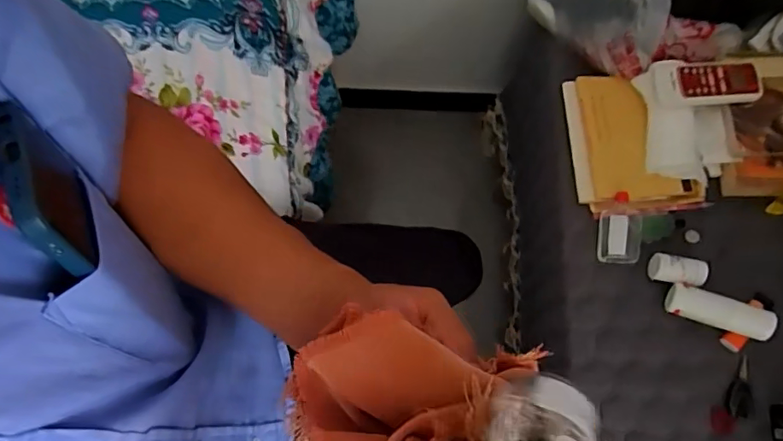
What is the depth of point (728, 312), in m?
0.604
